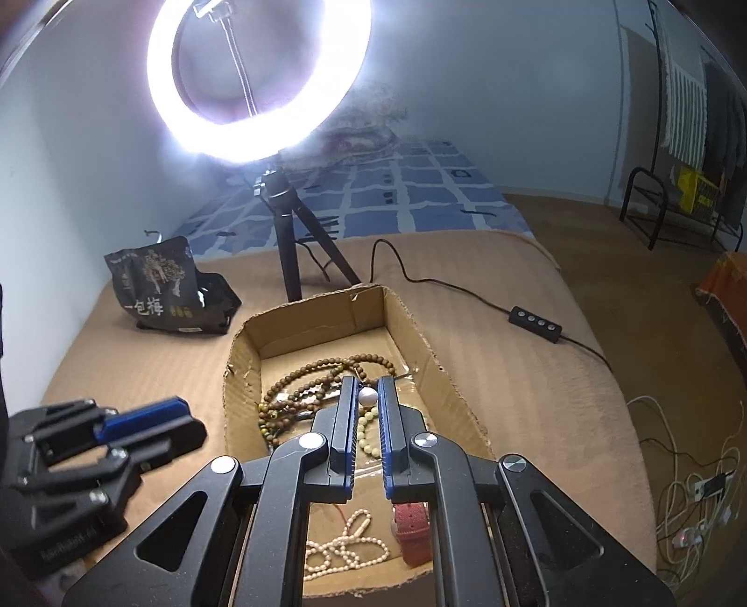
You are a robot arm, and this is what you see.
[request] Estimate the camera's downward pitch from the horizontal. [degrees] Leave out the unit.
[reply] 41
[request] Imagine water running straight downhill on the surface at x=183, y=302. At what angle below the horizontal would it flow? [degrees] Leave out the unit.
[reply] 70
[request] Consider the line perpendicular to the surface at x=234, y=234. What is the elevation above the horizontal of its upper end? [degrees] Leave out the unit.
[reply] 90
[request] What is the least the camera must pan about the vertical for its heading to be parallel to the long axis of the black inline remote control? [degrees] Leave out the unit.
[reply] 44
